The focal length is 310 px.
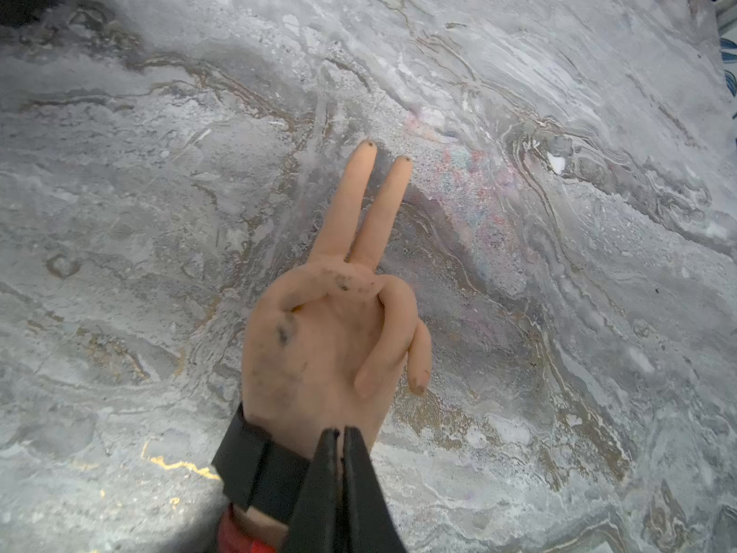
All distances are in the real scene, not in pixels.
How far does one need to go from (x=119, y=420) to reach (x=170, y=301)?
6.0 centimetres

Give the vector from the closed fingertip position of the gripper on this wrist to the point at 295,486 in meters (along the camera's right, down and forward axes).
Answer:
(-0.023, 0.031, 0.030)

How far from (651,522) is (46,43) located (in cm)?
54.3

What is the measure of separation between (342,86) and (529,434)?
0.948 ft

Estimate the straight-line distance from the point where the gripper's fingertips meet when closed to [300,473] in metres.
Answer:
0.048

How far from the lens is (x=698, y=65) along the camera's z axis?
0.500 metres

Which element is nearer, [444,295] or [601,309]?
[444,295]

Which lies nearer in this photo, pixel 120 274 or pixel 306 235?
pixel 120 274

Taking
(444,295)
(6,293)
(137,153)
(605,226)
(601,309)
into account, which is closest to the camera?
(6,293)

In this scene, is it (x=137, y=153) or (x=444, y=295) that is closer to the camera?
(x=137, y=153)

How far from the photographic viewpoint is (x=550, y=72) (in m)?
0.347

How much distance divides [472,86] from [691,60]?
17.73 inches

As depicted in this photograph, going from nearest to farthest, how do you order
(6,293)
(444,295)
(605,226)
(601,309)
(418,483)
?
(6,293)
(418,483)
(444,295)
(601,309)
(605,226)

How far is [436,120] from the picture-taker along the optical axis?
0.271 meters

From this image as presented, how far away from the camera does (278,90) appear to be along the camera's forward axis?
217 millimetres

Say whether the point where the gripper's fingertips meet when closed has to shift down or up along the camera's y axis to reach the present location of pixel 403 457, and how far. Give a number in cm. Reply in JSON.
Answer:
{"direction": "down", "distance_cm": 6.1}

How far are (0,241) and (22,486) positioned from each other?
11.2cm

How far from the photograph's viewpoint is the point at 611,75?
39.6 cm

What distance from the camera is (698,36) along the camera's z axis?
520 mm

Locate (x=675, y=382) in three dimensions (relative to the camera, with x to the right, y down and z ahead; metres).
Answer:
(0.300, 0.097, 0.332)

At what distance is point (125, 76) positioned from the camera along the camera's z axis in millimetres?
178

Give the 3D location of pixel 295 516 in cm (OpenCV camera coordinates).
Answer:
(-1.5, 4.6, 6.3)

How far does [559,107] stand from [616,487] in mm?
335

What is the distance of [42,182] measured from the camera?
0.502 feet

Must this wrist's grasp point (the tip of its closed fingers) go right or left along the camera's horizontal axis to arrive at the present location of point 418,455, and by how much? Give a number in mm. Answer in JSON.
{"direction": "right", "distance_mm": 39}

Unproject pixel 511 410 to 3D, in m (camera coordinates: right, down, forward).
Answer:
(0.108, 0.095, 0.247)

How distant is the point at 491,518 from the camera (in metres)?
0.224
